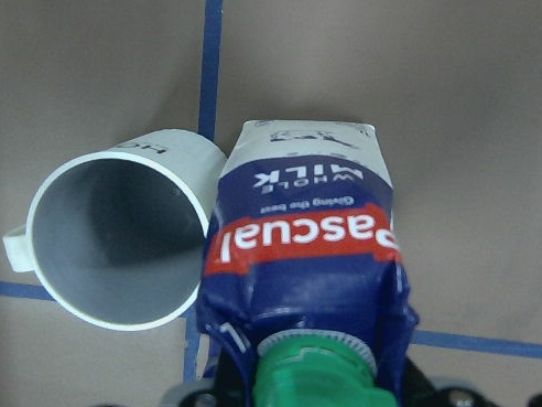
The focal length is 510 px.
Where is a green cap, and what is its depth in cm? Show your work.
Location: (314, 384)
Edges: (256, 384), (374, 384)
Size in the image = 374 - 256 = 118 px
Real size ≈ 2.8 cm
Distance from the camera = focal length · real size / size in the image = 510 · 2.8 / 118 = 12.1 cm
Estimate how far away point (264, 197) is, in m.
0.168
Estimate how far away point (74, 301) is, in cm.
23.5
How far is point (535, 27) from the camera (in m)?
0.277
